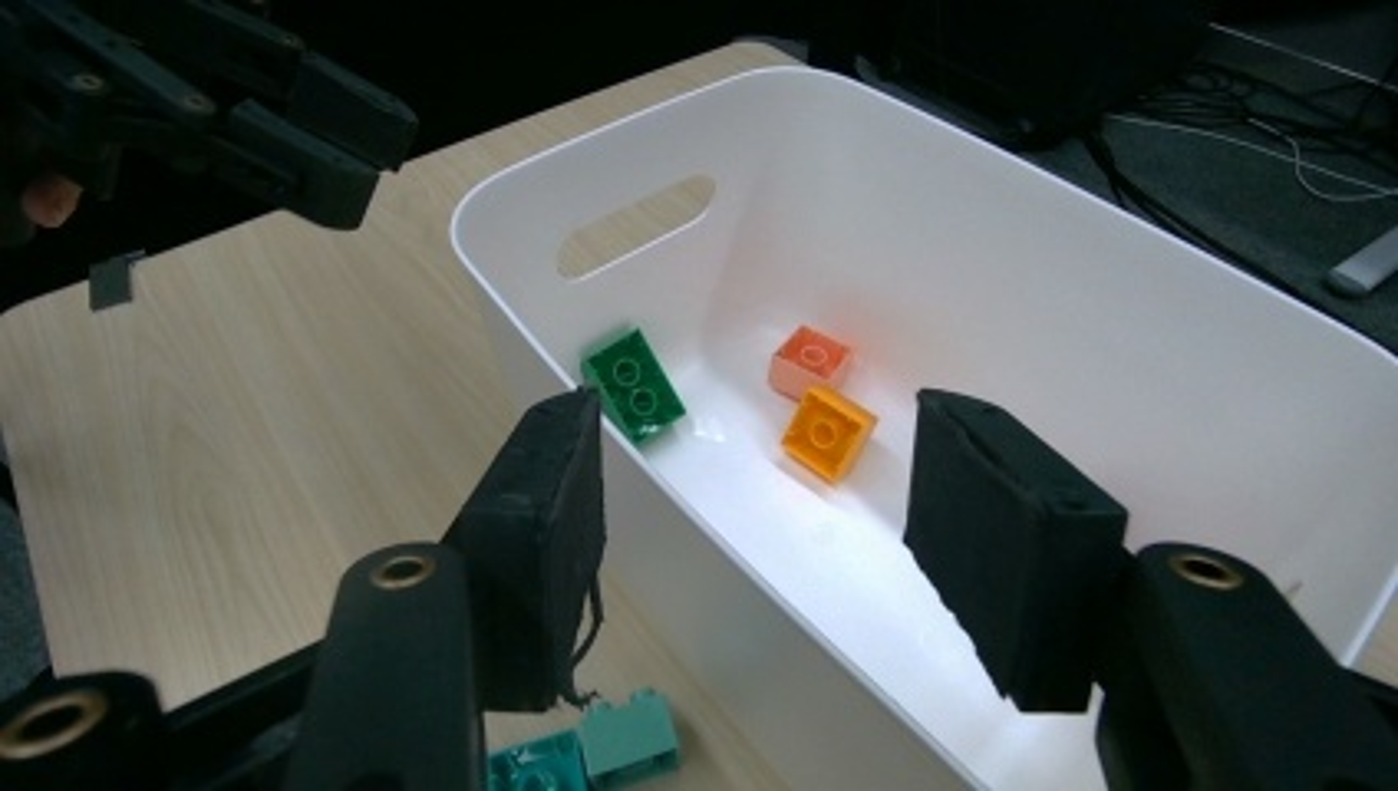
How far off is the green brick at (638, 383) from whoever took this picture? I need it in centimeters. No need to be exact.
34 centimeters.
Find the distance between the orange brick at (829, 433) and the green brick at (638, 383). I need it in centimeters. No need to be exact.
9 centimeters.
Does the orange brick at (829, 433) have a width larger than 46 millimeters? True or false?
False.
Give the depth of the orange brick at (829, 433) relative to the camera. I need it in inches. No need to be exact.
13 inches.
